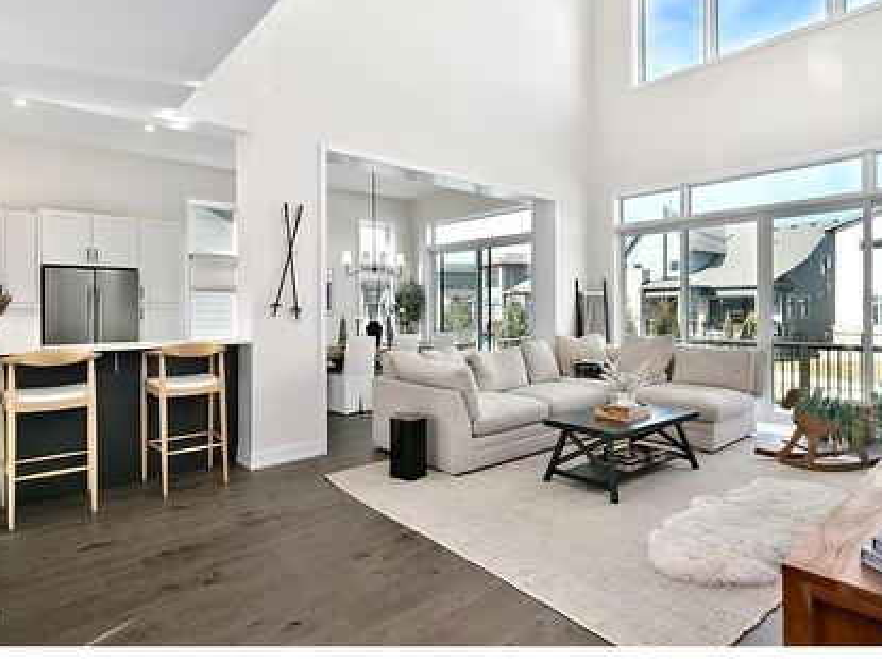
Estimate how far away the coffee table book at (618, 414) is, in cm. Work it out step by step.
Opposite edges: (594, 414), (649, 413)
Real span ≈ 38.4 cm
Span in pixels = sqrt((649 - 594)^2 + (414 - 413)^2) = 55 px
Focal length ≈ 560 px
Distance = focal length * real span / span in pixels = 560 * 38.4 / 55 = 391.0 cm
